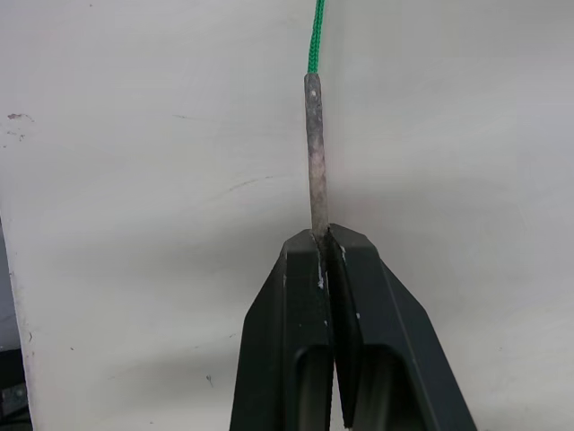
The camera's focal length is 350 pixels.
closer to camera (the point at 353,299 vs the point at 395,181) - The point at 353,299.
range the point at 395,181 to the point at 125,186 - 0.08 m.
camera depth of the point at 153,158 - 0.11 m.
